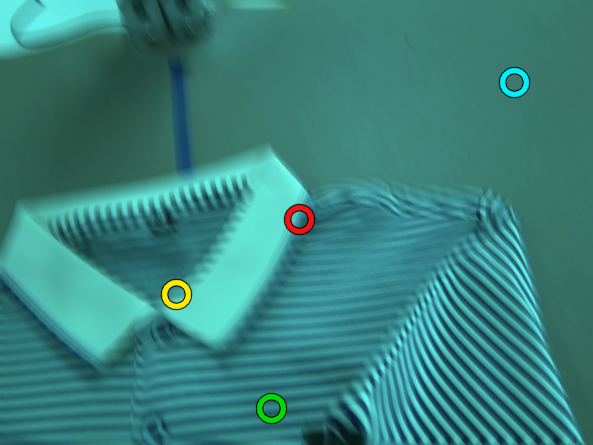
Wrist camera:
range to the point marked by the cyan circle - 31.9 cm
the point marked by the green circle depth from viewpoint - 22.2 cm
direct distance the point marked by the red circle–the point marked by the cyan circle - 19.8 cm
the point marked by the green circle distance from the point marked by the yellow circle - 8.6 cm
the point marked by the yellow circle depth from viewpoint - 25.6 cm
